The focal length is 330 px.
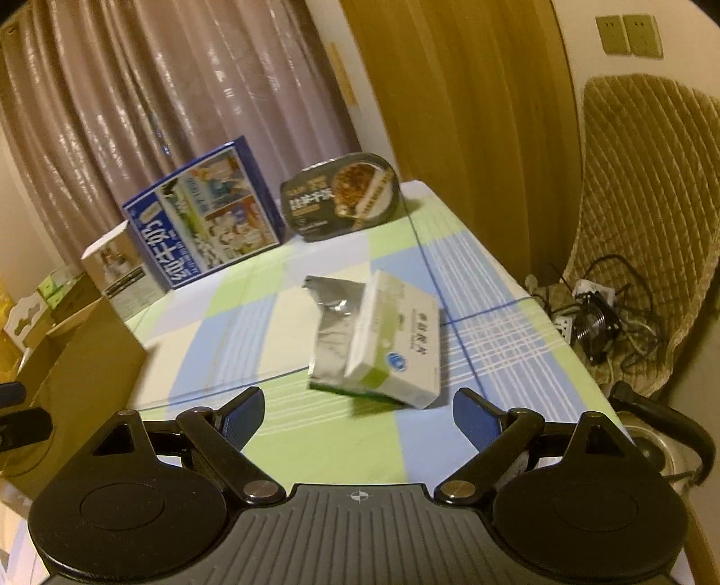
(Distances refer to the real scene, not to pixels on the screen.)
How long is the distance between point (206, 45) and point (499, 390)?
1654 millimetres

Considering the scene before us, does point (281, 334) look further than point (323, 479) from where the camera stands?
Yes

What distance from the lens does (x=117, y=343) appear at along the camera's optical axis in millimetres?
426

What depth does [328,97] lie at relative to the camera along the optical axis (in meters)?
1.24

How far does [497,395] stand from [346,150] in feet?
4.55

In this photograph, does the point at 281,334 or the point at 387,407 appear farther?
the point at 281,334

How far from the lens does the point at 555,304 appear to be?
0.70 m

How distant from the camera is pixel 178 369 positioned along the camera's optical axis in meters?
0.43

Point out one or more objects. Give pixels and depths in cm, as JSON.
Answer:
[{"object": "cardboard box", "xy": [85, 373], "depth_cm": 34.1}, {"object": "blue milk carton box", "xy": [202, 216], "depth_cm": 58.3}, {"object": "dark ready-meal tray", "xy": [344, 195], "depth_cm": 55.1}, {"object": "white-and-green box", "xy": [396, 346], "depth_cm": 27.0}, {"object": "crumpled silver foil pouch", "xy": [330, 333], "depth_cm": 29.2}]

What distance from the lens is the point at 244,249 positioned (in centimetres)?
63.8

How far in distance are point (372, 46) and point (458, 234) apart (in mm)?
437

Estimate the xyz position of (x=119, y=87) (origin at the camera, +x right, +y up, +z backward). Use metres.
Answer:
(-1.134, 1.061, -1.019)

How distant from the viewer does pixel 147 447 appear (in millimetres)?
62

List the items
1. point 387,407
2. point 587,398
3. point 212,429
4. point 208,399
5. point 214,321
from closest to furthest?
1. point 212,429
2. point 587,398
3. point 387,407
4. point 208,399
5. point 214,321

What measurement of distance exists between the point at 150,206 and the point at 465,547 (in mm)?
708

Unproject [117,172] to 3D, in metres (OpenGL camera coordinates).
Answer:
(-1.209, 0.691, -1.258)

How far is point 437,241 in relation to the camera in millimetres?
466

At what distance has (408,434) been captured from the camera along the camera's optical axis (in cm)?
25.6
